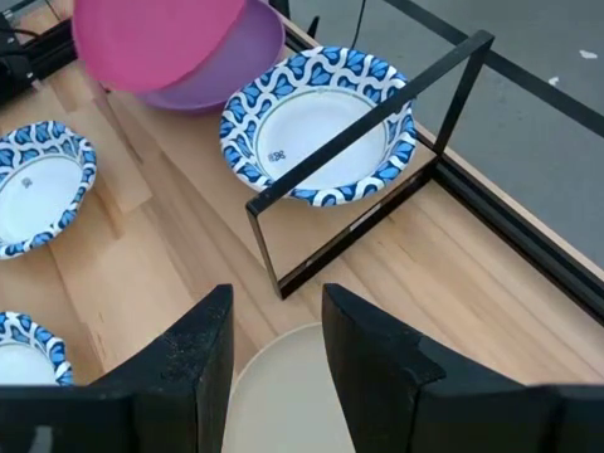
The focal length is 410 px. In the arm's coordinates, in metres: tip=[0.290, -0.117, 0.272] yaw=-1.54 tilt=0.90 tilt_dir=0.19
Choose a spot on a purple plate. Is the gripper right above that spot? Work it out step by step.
Purple plate: pixel (248, 54)
Where the gripper would land: (325, 414)
Error right in the picture ≈ -0.048 m
Error up in the picture ≈ 0.379 m
Picture right, in the arm's axes = (cos(yaw), sin(yaw)) = (cos(-1.54), sin(-1.54)) = (0.031, -1.000)
Picture up, in the arm's axes = (-sin(yaw), cos(yaw)) = (1.000, 0.031)
Move = error right × picture right + error up × picture up = -0.048 × (0.031, -1.000) + 0.379 × (1.000, 0.031) = (0.378, 0.060) m
Target = tip + move = (0.290, -0.117) + (0.378, 0.060) = (0.668, -0.057) m
Length of the move = √(0.378² + 0.060²) = 0.383 m
Lined up (within 0.02 m)? 0.383 ≥ 0.02, so no
